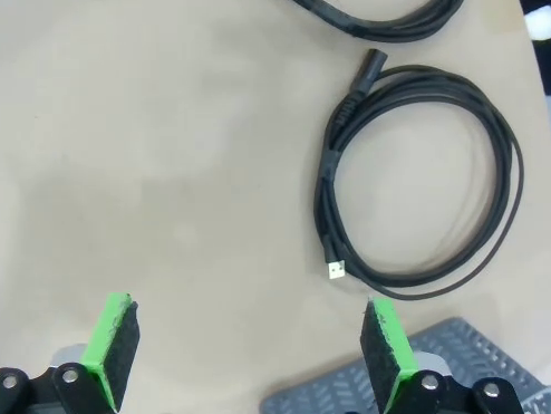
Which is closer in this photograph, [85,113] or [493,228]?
[85,113]

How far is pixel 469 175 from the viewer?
0.950 ft

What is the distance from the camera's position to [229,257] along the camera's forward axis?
0.936 ft

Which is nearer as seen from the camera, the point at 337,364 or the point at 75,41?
the point at 75,41

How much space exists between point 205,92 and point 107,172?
86mm

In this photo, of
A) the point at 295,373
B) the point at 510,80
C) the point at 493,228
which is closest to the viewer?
the point at 510,80

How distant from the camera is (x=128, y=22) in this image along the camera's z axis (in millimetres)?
236

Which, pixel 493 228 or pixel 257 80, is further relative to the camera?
pixel 493 228

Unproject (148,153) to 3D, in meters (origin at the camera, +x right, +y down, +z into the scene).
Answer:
(-0.085, -0.035, 0.261)

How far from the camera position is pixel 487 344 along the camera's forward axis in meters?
0.27

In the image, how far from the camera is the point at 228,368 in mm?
310

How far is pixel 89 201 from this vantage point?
0.26 m

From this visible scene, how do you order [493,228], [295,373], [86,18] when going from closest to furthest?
[86,18] < [493,228] < [295,373]

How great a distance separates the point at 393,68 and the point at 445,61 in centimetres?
4.5

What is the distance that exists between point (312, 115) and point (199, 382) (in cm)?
22.9

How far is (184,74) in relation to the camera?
0.25 meters

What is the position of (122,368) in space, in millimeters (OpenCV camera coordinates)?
(-45, 48, 108)

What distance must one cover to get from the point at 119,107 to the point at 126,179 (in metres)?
0.05

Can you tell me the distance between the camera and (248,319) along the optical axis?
0.30 metres

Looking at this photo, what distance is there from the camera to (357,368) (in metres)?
0.31

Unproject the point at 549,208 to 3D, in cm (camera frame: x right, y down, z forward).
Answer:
(24.6, 0.3, 30.7)

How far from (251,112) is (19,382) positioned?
0.22 metres

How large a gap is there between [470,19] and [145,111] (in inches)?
9.65
